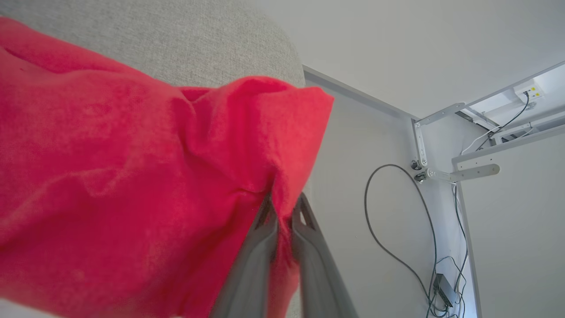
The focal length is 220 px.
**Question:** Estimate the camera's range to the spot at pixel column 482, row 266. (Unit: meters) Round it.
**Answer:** Around 0.71 m.

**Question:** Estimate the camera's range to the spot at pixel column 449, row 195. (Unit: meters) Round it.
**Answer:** Around 0.94 m.

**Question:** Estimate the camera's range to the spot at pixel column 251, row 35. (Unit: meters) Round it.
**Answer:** Around 0.29 m.

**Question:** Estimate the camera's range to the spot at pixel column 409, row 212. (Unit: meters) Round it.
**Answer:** Around 0.78 m.

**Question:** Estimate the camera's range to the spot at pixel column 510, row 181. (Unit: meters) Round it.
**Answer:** Around 0.70 m.

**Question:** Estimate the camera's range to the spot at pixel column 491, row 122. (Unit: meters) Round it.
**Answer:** Around 1.24 m.

